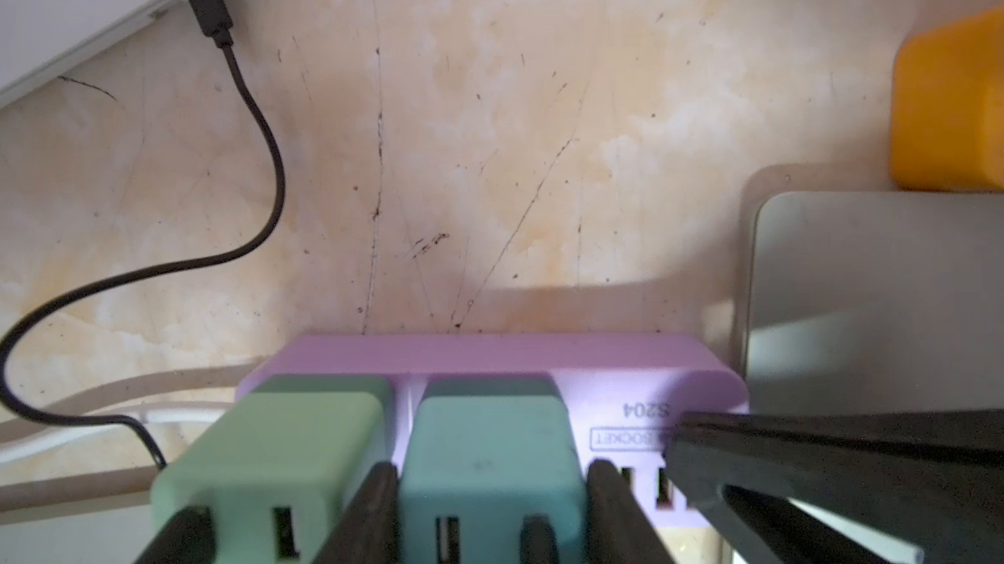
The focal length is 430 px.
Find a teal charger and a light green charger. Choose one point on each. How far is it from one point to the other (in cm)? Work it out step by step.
Teal charger: pixel (493, 465), depth: about 9.3 cm
Light green charger: pixel (275, 467), depth: about 9.3 cm
Offset across the image: about 4.7 cm
Depth offset = 9.3 - 9.3 = 0.0 cm
Total distance = sqrt(offset across the image^2 + depth offset^2) = sqrt(4.7^2 + 0.0^2) = 4.7 cm
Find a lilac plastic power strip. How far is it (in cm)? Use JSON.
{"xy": [630, 380], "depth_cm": 13.0}
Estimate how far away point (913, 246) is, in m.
0.138
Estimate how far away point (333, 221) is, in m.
0.162
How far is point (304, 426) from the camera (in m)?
0.106
